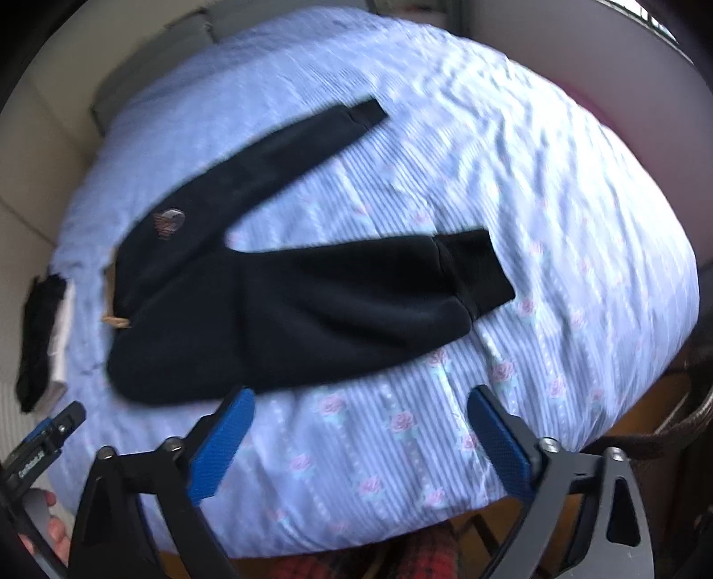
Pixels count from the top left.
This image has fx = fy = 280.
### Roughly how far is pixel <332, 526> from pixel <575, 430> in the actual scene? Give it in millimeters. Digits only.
267

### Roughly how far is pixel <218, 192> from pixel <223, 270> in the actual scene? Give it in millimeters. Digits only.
126

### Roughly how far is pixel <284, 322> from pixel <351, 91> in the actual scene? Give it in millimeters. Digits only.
432

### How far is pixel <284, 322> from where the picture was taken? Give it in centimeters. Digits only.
24.2

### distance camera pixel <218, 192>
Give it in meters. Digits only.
0.310

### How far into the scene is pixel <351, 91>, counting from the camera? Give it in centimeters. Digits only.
38.7

